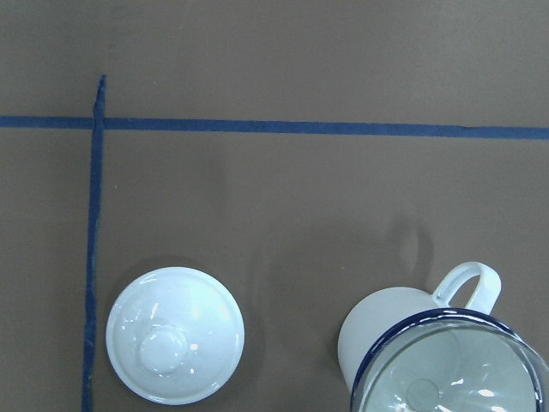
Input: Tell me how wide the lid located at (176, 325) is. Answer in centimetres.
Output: About 10.5 centimetres
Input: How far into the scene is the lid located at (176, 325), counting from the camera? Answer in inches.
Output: About 11.5 inches
